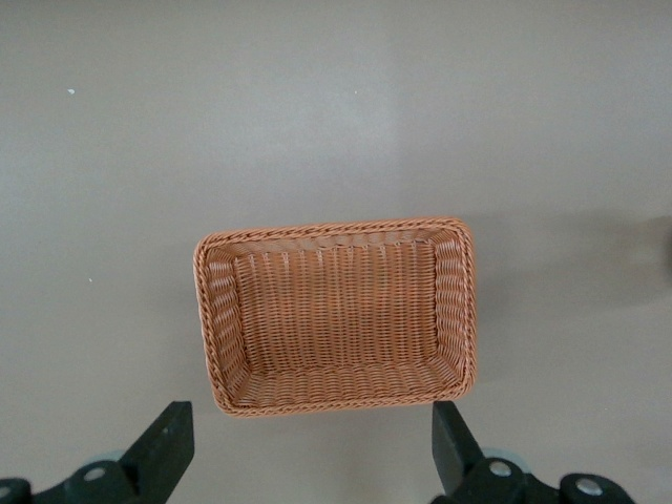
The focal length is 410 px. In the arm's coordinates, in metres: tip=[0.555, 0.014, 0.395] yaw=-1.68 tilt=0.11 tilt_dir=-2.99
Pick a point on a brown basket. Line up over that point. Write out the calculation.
Brown basket: pixel (336, 395)
Going straight down, the gripper lands at: (323, 247)
Gap right in the image ≈ 0.013 m
Gap up in the image ≈ -0.194 m
Image right, in the arm's axes = (cos(yaw), sin(yaw)) = (cos(-1.68), sin(-1.68)) = (-0.109, -0.994)
Image up, in the arm's axes = (-sin(yaw), cos(yaw)) = (0.994, -0.109)
Move = gap right × image right + gap up × image up = 0.013 × (-0.109, -0.994) + (-0.194) × (0.994, -0.109) = (-0.194, 0.008) m
Target = tip + move = (0.555, 0.014) + (-0.194, 0.008) = (0.361, 0.022) m
Distance to move = √((-0.194)² + 0.008²) = 0.194 m
Lined up before the move (within 0.02 m)? 0.194 ≥ 0.02, so no
